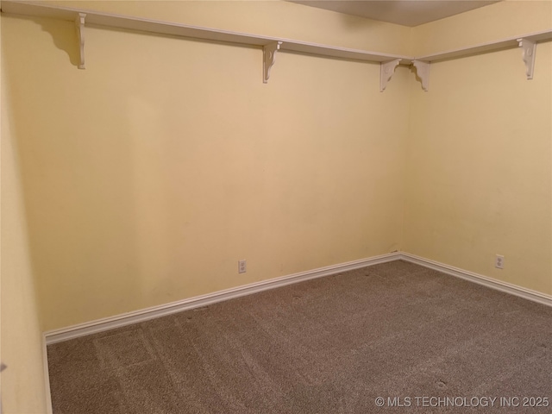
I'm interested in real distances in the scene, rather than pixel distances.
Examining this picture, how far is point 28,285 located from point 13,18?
1.57 metres

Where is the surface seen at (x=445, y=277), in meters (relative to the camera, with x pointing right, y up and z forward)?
(1.64, -0.68, 3.66)

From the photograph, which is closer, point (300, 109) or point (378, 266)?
point (300, 109)

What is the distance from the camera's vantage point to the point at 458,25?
342 centimetres

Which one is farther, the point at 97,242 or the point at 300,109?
the point at 300,109

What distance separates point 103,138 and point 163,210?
0.64m

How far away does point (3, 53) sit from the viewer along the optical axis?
2.07 metres

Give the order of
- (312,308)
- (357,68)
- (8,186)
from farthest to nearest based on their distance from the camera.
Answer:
(357,68) → (312,308) → (8,186)

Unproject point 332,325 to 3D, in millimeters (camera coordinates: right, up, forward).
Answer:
(407, -855, 2723)

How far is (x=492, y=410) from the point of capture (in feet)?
6.23

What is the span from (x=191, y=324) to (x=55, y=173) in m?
1.36

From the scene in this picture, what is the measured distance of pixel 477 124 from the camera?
3.39 m

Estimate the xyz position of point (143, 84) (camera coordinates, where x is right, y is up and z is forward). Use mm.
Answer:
(-903, 838, 2576)

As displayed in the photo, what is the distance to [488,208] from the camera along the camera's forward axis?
3.39 meters

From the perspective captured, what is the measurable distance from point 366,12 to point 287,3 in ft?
2.46

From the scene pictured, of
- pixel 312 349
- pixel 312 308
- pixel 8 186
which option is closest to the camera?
pixel 8 186

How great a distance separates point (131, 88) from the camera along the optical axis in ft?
8.34

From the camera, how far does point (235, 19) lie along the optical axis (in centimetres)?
282

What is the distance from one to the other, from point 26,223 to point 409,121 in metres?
3.54

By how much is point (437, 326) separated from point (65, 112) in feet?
9.47

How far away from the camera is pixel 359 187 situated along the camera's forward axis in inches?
150

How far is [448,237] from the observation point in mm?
3750

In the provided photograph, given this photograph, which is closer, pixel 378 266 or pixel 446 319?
pixel 446 319
